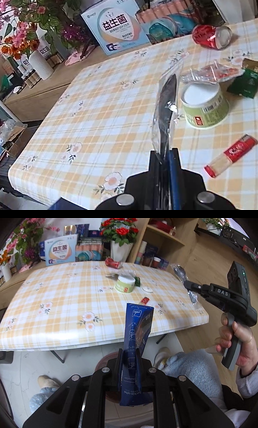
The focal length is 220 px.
Compute the depth of the sachet at <248, 79> in camera coordinates. 36.1 centimeters
Compute the depth of the cup at <206, 107> in camera coordinates. 33.0 centimeters
Compute the depth of the slim packet at <230, 155> in camera coordinates. 27.9 centimeters
Compute the depth of the can at <211, 36> in camera coordinates. 49.3 centimeters
Compute the depth of the spot at <23, 84> in camera coordinates. 172.5 centimeters
